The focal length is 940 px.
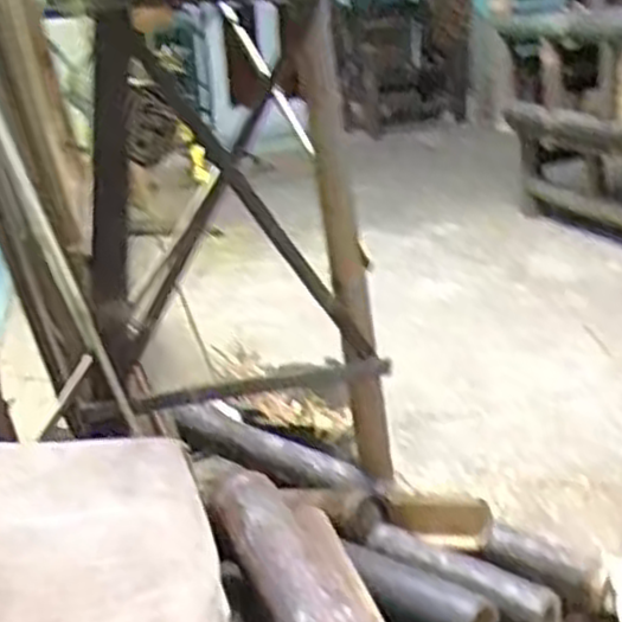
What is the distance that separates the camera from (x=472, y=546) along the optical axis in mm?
1200

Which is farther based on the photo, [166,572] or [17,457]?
[17,457]

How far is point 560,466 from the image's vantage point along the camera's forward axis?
1.629 meters

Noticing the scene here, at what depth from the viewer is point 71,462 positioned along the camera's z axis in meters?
1.021

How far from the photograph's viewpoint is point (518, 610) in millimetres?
1079

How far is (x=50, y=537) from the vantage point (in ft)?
2.943

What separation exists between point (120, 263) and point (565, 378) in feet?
3.503

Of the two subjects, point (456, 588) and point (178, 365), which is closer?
point (456, 588)

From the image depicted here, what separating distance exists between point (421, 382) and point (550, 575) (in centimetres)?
72.1

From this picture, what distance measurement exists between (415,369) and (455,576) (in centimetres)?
81.8

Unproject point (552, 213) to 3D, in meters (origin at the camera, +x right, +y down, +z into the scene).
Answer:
(0.733, -0.294, 2.883)

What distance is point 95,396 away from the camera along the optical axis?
127.6 cm

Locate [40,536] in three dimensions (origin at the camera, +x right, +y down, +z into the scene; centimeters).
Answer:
(-26.2, 21.8, 90.1)

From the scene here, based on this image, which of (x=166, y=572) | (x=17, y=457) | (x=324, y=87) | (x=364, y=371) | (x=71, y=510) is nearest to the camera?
(x=166, y=572)

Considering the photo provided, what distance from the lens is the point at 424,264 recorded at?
252.7 centimetres

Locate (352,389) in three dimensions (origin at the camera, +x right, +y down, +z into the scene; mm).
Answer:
(62, 118, 1416)

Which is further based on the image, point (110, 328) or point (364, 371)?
point (364, 371)

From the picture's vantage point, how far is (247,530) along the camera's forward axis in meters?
1.042

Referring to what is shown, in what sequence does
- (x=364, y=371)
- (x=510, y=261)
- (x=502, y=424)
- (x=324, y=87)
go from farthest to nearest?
(x=510, y=261) > (x=502, y=424) > (x=364, y=371) > (x=324, y=87)

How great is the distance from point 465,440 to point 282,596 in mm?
833

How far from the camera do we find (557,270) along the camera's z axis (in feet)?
8.449

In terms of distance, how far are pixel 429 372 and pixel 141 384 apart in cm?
73.8

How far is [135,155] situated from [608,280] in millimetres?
1262
